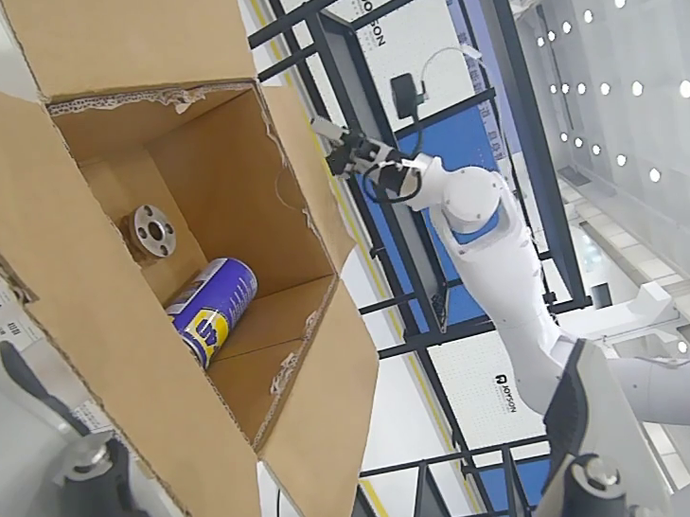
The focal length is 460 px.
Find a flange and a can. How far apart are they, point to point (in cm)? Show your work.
Flange: pixel (150, 231), depth ~ 46.1 cm
Can: pixel (216, 304), depth ~ 45.1 cm
Gap in the image plane ~ 10.3 cm
Depth gap = 46.1 - 45.1 = 1.0 cm
Straight-line distance = sqrt(gap in the image plane**2 + depth gap**2) = sqrt(10.3**2 + 1.0**2) = 10.3 cm
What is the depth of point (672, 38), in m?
4.267
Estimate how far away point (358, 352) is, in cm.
52.5
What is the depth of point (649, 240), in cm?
541.4
